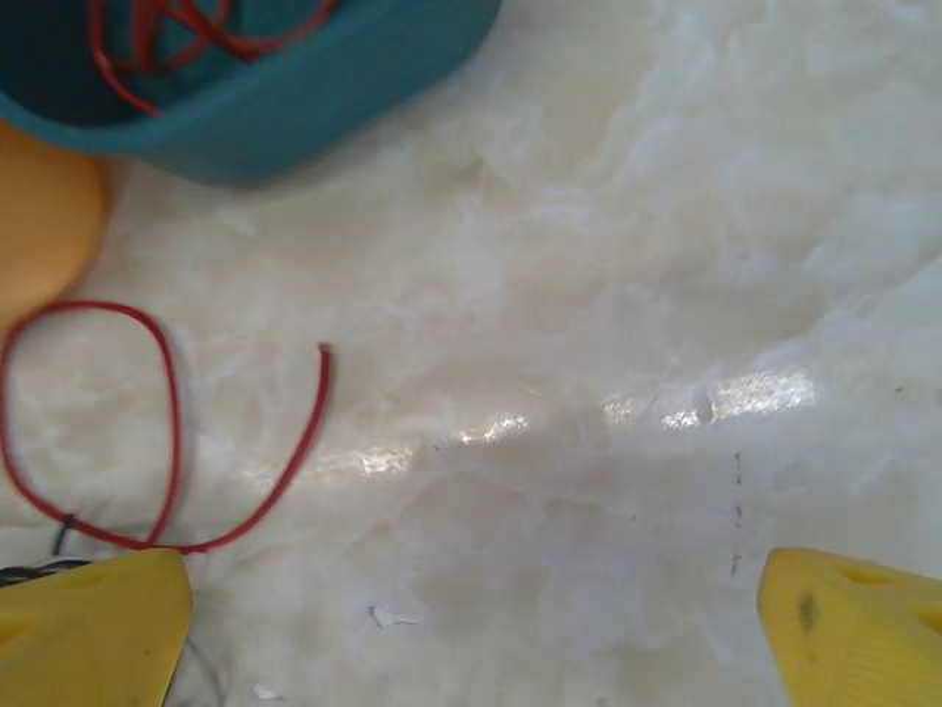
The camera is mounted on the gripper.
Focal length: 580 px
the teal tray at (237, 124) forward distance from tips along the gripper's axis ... 9.8 centimeters
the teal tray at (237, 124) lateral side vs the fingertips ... Left
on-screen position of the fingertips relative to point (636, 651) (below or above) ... Above
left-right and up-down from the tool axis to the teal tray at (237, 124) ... 6.3 centimeters to the left and 6.2 centimeters up
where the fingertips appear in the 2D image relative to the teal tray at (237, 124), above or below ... Below
